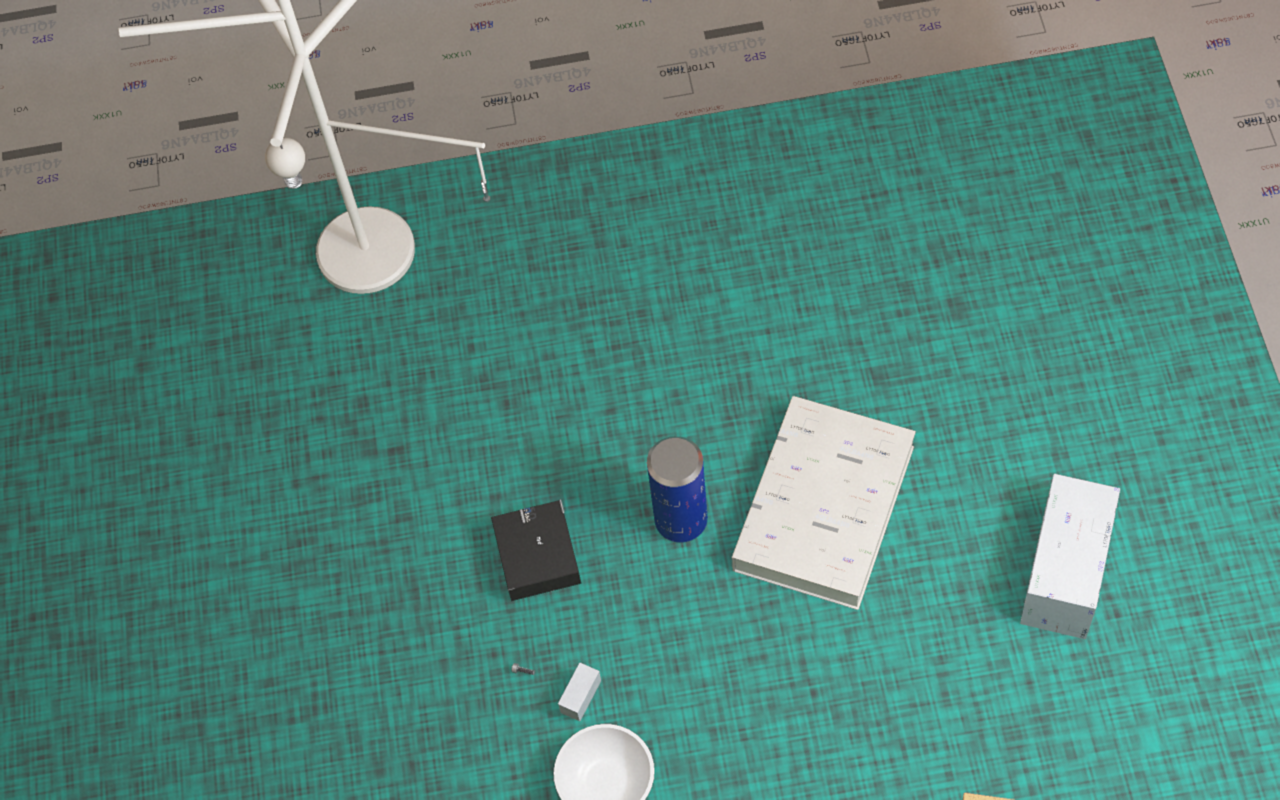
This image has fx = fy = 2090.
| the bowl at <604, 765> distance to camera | 6 feet. |
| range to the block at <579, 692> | 6 feet. |
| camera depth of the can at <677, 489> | 6 feet. |
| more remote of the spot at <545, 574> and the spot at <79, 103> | The spot at <79, 103>. |
